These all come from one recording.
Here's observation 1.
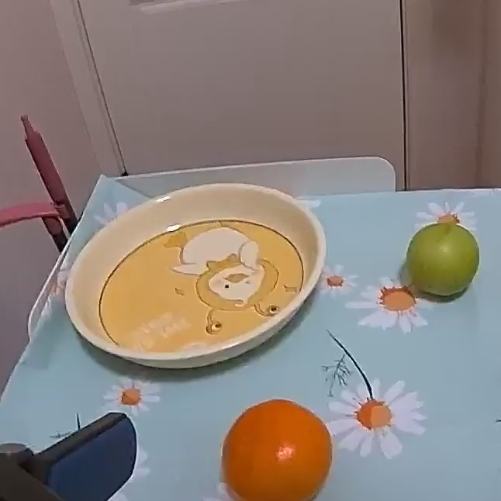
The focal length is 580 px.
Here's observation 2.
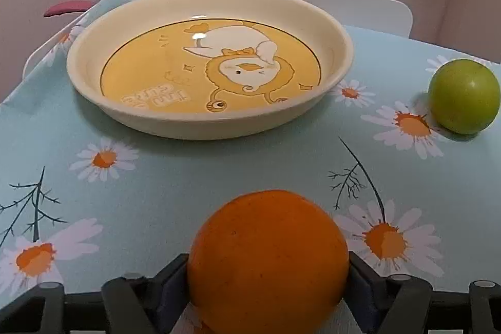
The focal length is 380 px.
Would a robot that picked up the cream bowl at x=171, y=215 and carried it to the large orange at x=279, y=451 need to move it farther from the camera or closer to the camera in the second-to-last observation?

Closer.

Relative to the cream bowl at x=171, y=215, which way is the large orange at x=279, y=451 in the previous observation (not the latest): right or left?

Right.

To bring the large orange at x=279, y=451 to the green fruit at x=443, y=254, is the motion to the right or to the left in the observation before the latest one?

Right.

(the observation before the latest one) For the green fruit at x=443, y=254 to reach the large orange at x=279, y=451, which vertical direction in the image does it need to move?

Down.

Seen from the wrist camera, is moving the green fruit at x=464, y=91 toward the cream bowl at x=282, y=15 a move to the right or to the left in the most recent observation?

Left.

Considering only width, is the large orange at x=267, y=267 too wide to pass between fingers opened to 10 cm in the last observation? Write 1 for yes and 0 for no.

0

